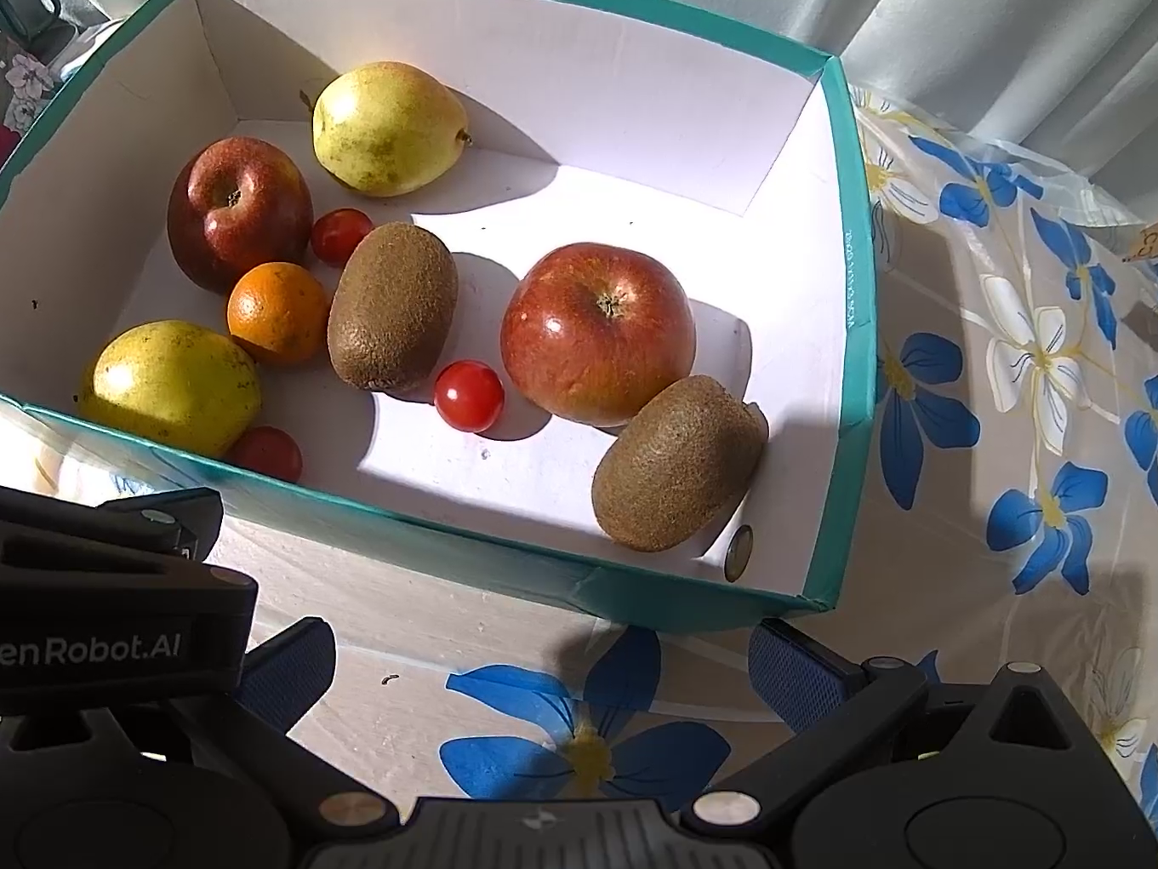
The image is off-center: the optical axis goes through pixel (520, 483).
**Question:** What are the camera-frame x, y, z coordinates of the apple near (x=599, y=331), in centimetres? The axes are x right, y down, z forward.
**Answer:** (1.9, -4.5, 19.9)

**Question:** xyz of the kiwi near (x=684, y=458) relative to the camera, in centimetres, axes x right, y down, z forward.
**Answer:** (4.6, -0.4, 19.6)

